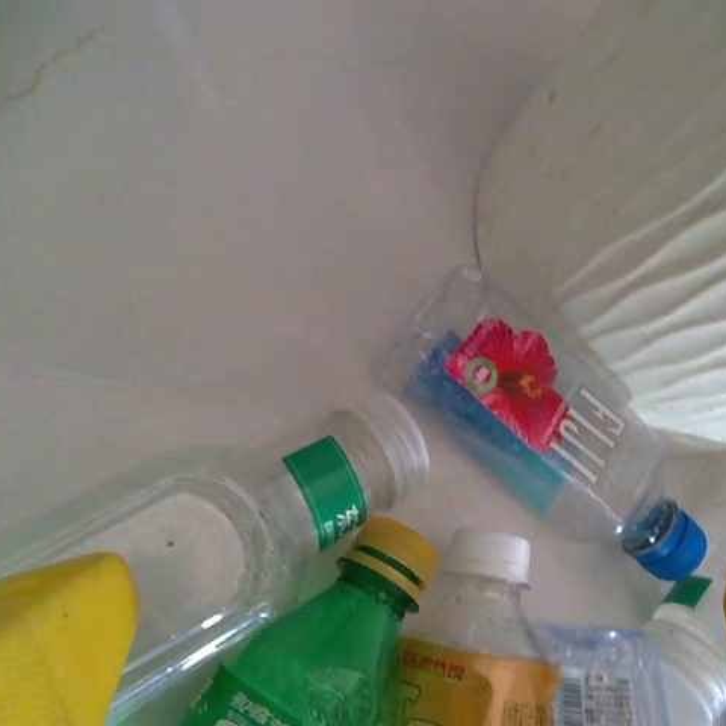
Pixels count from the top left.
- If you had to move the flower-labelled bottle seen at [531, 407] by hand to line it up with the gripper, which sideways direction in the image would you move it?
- left
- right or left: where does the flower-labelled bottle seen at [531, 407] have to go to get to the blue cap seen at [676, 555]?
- right
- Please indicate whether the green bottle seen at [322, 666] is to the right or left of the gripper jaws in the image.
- left
